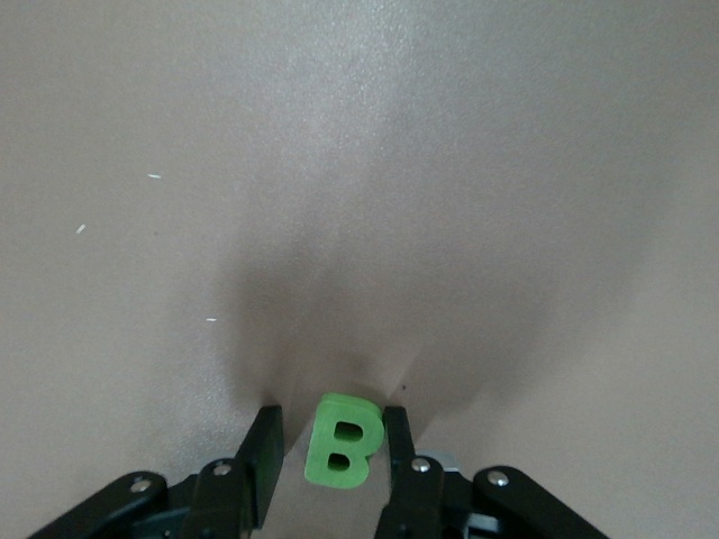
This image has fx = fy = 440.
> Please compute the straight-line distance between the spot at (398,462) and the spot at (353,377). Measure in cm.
Roughly 3.9cm
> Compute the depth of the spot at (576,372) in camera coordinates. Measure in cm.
Roughly 15.5cm
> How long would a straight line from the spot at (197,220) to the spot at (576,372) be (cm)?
Roughly 14.3cm
